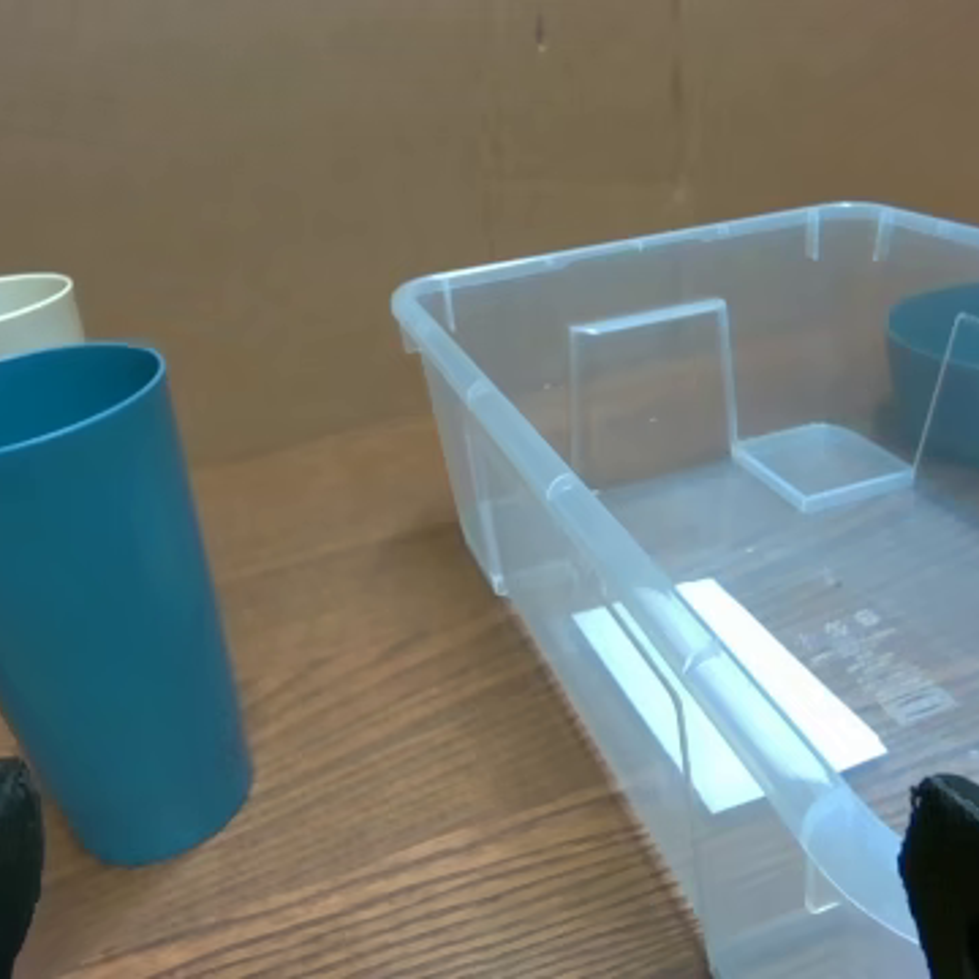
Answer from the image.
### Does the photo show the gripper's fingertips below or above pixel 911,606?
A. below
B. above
A

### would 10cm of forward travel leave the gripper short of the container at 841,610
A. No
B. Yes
B

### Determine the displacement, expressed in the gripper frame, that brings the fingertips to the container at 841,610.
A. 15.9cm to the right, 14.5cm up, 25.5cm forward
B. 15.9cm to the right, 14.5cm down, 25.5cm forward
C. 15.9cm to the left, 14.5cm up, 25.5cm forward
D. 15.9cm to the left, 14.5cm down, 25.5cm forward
B

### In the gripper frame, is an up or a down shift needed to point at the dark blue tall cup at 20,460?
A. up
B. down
B

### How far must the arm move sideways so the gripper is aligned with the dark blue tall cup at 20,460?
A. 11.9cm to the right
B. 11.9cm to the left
B

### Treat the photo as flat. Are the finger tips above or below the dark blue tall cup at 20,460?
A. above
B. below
B

